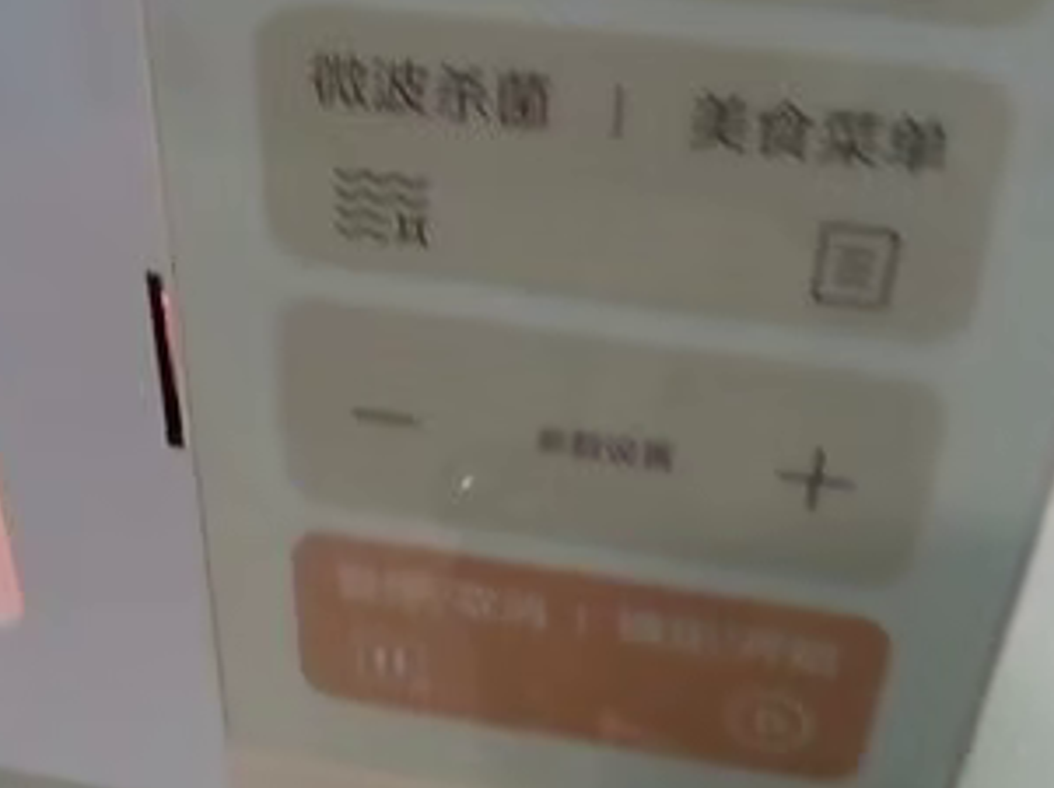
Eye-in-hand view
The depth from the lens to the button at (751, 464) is 12.2 cm.
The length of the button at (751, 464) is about 5.9 cm.
